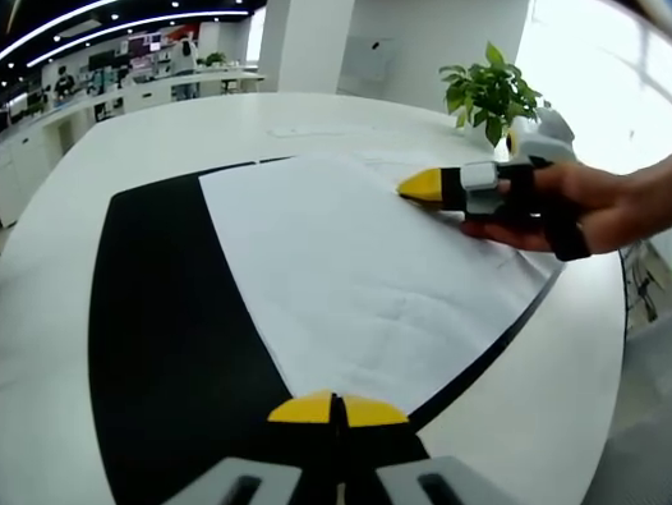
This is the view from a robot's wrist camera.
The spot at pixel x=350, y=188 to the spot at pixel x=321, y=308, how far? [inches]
6.3 inches
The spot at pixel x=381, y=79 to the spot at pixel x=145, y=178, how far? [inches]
128.9 inches
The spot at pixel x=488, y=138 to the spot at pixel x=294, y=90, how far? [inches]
93.5 inches
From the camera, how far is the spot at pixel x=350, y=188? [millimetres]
280 millimetres
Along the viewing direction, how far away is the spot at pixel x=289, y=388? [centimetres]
11.8 centimetres
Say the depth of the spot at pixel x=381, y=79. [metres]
2.741 metres
